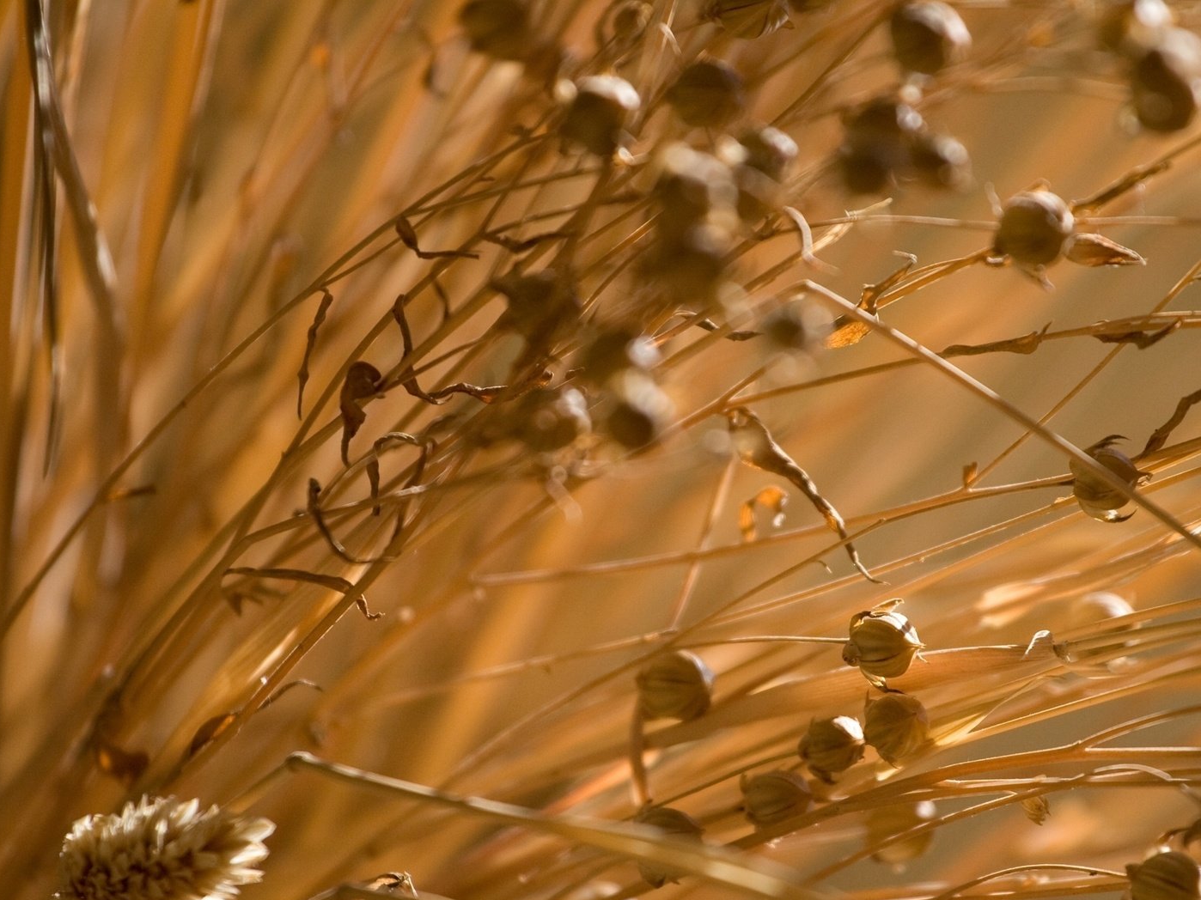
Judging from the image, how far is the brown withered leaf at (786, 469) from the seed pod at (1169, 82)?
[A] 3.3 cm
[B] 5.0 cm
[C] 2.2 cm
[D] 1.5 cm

[B]

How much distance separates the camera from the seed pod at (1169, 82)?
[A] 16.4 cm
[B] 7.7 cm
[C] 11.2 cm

[A]

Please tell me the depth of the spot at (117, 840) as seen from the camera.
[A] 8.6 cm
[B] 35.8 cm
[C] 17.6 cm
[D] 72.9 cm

[C]

